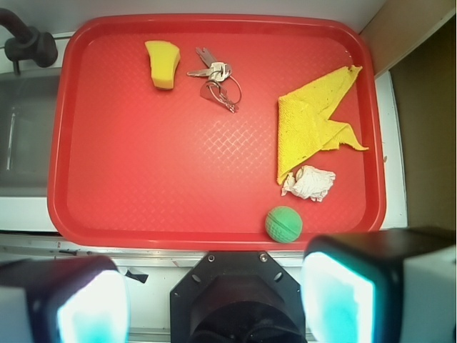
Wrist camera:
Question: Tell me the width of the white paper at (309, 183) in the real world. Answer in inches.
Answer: Best guess: 2.0in.

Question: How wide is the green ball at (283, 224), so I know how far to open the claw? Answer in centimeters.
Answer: Around 3.8cm across.

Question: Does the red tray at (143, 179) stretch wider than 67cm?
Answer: no

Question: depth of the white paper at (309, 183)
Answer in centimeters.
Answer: The white paper at (309, 183) sits about 26.1cm away.

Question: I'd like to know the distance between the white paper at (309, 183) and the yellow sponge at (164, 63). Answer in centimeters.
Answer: Roughly 21.6cm.

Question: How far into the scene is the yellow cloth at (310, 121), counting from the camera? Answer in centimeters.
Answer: The camera is 26.5cm from the yellow cloth at (310, 121).

